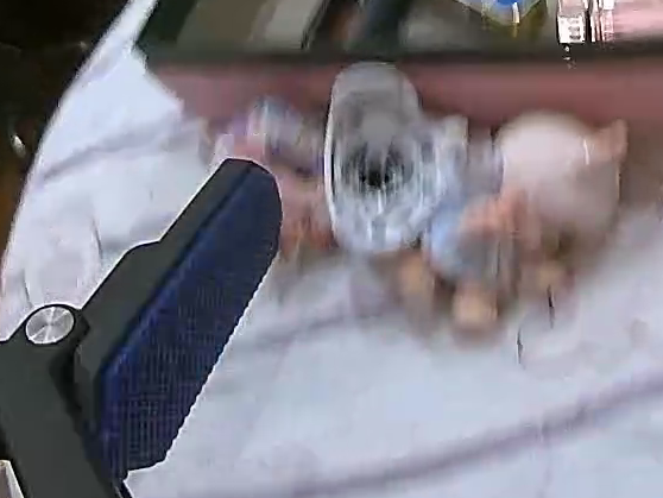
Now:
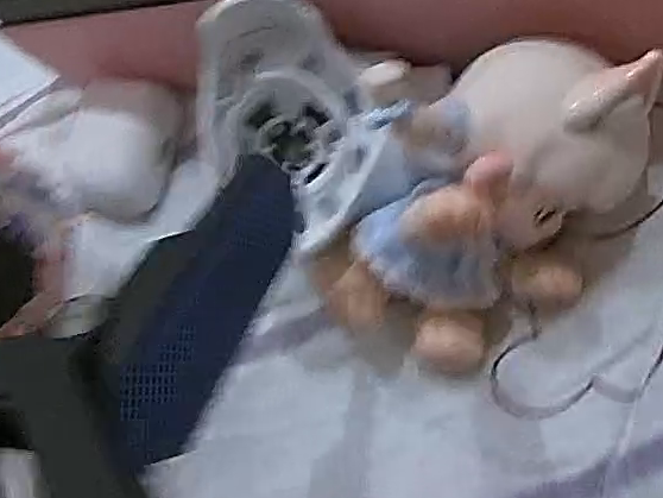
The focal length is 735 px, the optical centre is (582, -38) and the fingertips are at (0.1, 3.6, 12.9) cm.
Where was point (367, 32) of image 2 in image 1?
[443, 99]
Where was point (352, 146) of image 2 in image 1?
[424, 175]
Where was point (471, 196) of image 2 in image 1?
[509, 214]
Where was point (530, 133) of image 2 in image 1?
[542, 178]
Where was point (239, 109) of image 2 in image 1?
[346, 148]
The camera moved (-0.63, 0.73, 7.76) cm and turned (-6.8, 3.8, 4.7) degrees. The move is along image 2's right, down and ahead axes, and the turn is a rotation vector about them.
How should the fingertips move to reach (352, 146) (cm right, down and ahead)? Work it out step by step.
Same point in image 1: (424, 175)
Lens distortion: too large to triangulate
Depth by eye ≈ 13.6 cm
Right of the camera ≈ -4.5 cm
Down from the camera ≈ 3.6 cm
From the fingertips = (right, down, depth) − fingertips = (-4.5, 3.6, 13.6) − (0.1, 3.6, 12.9) = (-4.6, 0.0, 0.7) cm
Between the fingers? maybe
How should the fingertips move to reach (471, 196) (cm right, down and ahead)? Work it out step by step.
Same point in image 1: (509, 214)
Lens distortion: too large to triangulate
Depth by eye ≈ 12.5 cm
Right of the camera ≈ -2.0 cm
Down from the camera ≈ 4.2 cm
From the fingertips = (right, down, depth) − fingertips = (-2.0, 4.2, 12.5) − (0.1, 3.6, 12.9) = (-2.1, 0.6, -0.4) cm
Between the fingers? maybe
